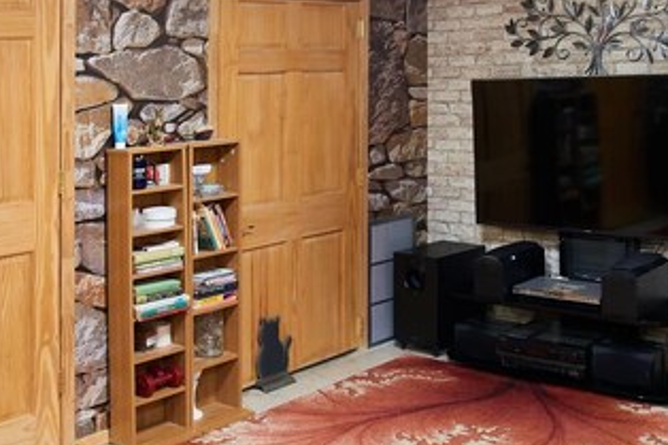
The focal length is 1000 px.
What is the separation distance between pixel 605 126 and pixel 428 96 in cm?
127

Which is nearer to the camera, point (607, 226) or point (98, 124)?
point (98, 124)

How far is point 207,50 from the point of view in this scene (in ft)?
15.3

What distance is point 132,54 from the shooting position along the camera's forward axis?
4.31 metres

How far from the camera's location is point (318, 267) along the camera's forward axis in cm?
539

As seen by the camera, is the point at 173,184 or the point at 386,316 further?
the point at 386,316

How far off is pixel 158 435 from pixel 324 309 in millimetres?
1374

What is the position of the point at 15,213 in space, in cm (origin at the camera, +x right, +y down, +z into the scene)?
(-125, -3, 396)

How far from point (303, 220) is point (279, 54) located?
87 centimetres

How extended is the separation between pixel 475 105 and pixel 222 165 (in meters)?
1.54

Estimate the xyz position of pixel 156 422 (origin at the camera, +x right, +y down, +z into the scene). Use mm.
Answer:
(-802, 903, 4523)

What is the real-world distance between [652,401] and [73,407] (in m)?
2.62

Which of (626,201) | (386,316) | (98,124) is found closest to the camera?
(98,124)

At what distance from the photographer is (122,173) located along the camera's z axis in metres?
4.12

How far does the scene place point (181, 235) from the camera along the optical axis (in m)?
4.40

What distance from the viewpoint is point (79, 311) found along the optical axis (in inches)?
166

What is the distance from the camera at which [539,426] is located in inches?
173

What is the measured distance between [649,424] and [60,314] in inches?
102

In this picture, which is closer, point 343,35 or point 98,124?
point 98,124

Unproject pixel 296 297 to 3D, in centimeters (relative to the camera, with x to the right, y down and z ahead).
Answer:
(-20, 39, 529)

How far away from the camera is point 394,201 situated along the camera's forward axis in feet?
19.0

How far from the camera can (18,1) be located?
3903 mm

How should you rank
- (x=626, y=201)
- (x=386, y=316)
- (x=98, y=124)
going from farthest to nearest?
(x=386, y=316) → (x=626, y=201) → (x=98, y=124)
